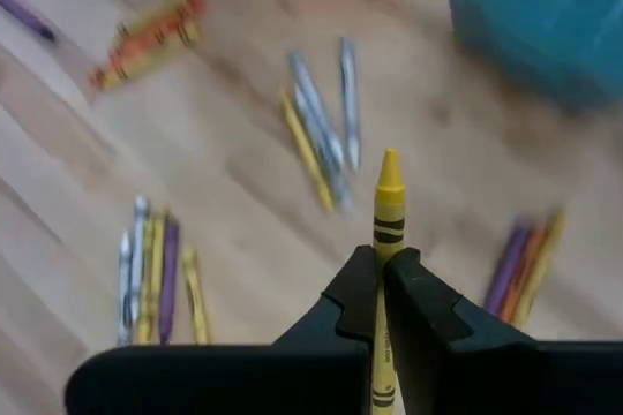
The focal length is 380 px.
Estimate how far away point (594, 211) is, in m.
0.228
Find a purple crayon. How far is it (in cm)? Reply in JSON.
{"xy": [173, 226], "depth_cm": 28.0}
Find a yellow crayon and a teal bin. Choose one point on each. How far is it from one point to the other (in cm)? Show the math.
Yellow crayon: pixel (291, 117), depth ~ 26.5 cm
Teal bin: pixel (599, 51), depth ~ 23.1 cm
Difference in the image plane ~ 20.0 cm
Depth difference = 26.5 - 23.1 = 3.4 cm
Straight-line distance = sqrt(difference in the image plane**2 + depth difference**2) = sqrt(20.0**2 + 3.4**2) = 20.3 cm
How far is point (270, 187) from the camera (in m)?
0.270
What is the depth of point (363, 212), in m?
0.255
